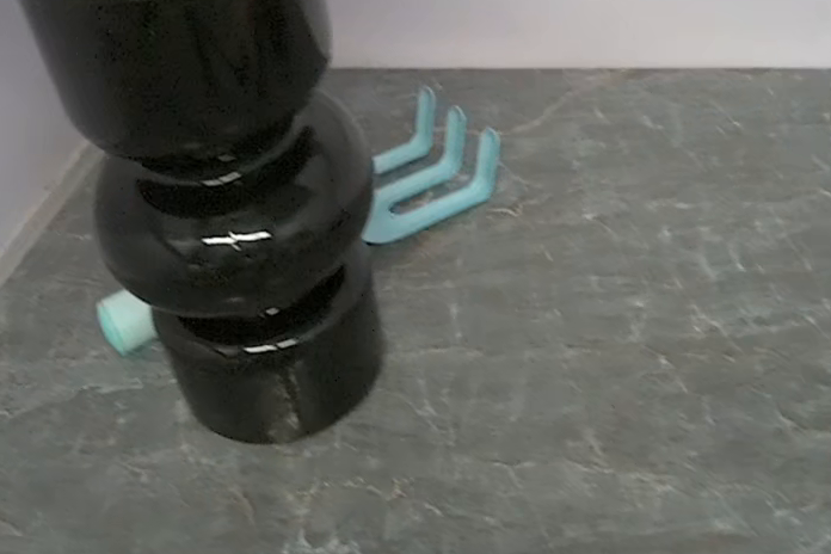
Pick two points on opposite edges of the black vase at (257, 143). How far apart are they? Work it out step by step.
True size ≈ 9.4 cm
Edges: (99, 178), (353, 123)
Size in the image = √((353 - 99)² + (178 - 123)²) = 260 px
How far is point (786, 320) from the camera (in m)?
0.330
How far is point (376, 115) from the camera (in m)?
0.486
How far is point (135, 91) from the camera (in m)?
0.237
